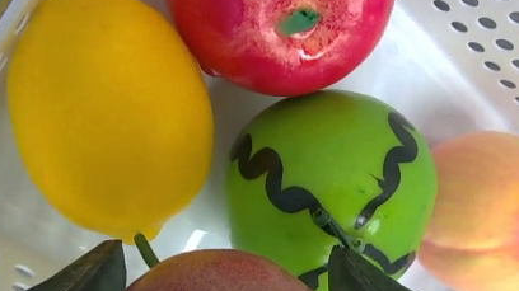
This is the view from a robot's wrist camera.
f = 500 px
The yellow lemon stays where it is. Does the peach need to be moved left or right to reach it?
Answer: left
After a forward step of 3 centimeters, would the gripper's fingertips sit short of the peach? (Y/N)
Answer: Y
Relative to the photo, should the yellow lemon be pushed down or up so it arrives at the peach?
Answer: down
